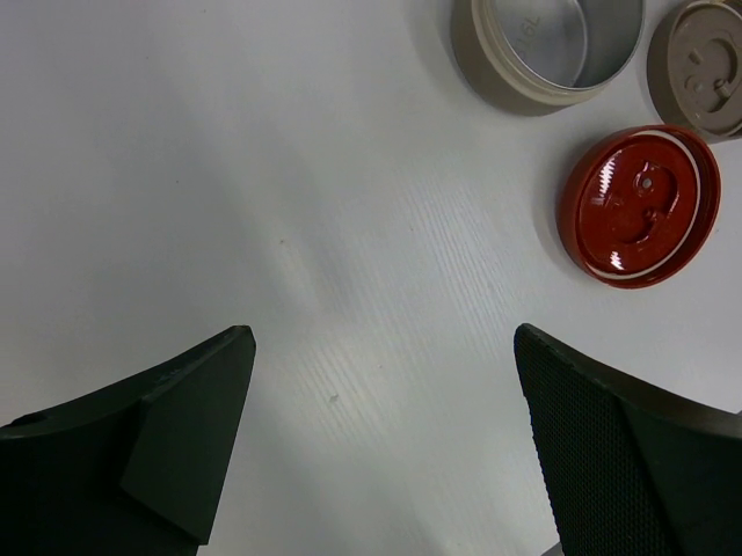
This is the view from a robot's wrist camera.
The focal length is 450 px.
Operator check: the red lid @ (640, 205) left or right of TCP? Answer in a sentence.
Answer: Aligning the TCP with the red lid @ (640, 205) requires a shift to the right.
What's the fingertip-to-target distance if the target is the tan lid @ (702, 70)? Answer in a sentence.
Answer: The gap from the gripper tips to the tan lid @ (702, 70) is around 38.0 cm.
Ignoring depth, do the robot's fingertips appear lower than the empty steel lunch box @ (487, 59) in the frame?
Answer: Yes.
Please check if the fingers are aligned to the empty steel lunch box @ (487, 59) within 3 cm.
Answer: no
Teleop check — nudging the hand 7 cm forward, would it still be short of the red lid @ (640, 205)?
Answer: yes
